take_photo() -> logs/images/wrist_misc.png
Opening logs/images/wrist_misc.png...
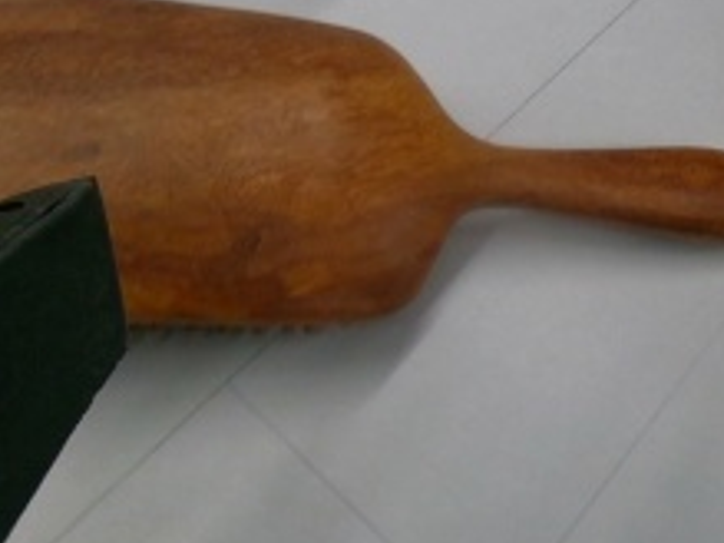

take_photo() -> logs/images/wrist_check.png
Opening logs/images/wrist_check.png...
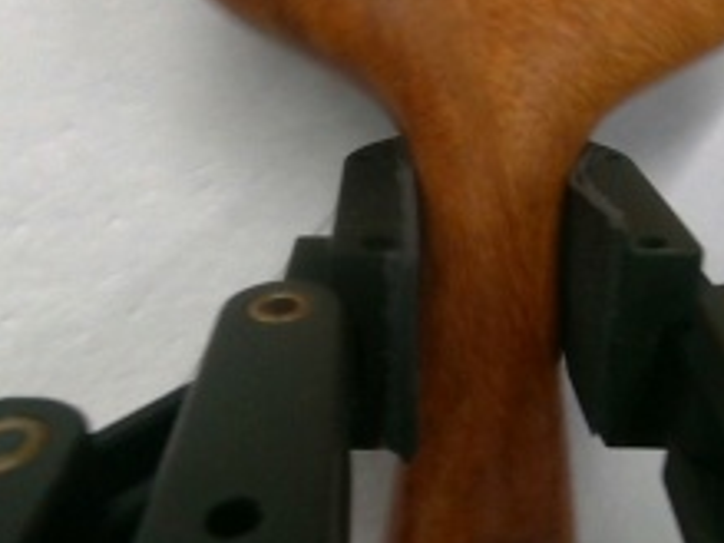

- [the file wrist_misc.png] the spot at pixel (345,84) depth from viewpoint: 18 cm.
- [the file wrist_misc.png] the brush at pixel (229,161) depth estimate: 16 cm.
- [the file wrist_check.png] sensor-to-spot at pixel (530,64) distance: 9 cm.
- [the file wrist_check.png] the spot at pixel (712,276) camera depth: 11 cm.
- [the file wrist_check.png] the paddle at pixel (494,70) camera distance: 9 cm.
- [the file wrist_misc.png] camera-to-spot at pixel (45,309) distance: 8 cm.
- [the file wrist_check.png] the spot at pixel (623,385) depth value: 8 cm.
